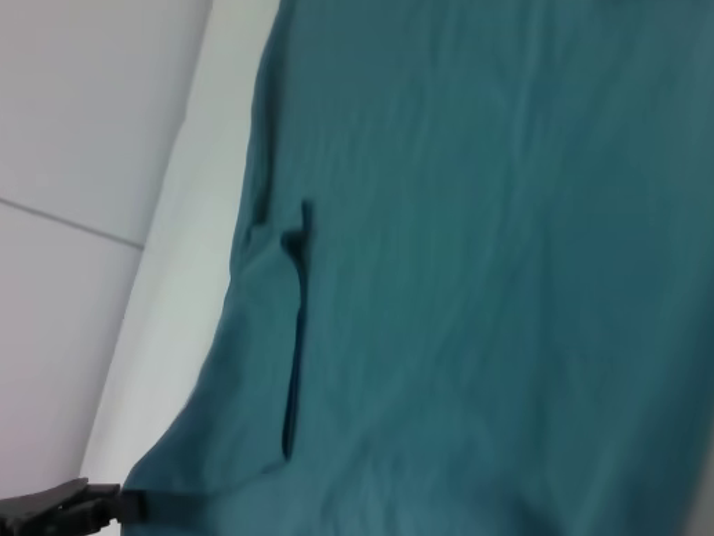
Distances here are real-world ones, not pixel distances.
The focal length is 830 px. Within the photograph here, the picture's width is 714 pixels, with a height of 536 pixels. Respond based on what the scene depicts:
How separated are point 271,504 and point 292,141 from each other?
25.9cm

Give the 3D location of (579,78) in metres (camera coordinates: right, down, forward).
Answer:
(0.090, -0.077, 0.335)

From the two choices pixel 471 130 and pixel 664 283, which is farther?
pixel 471 130

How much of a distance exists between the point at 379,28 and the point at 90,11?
599 mm

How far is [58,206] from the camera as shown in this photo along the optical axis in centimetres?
97.1

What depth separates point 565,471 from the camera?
29.4 cm

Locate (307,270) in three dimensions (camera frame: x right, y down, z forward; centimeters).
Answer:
(-3.1, 0.1, 51.8)

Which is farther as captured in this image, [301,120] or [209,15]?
[209,15]

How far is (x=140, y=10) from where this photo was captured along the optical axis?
1050 millimetres

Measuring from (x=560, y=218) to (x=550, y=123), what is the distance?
0.148 feet

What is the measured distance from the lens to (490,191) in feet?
1.199

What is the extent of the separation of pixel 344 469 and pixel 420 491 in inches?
2.50

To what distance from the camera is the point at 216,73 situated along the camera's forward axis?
37.32 inches

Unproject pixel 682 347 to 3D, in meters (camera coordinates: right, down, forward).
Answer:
(0.106, 0.026, 0.268)

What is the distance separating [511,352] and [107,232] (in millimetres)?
760

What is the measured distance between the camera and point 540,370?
314 millimetres

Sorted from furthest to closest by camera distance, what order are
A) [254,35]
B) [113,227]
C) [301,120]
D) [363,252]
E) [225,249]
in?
1. [113,227]
2. [254,35]
3. [225,249]
4. [301,120]
5. [363,252]

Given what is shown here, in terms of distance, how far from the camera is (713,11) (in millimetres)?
286

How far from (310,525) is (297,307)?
0.136 m

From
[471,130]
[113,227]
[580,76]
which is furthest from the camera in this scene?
[113,227]

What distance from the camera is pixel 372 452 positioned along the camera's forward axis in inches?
15.47

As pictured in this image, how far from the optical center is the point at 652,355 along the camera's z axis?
0.275m

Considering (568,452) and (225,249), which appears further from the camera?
(225,249)
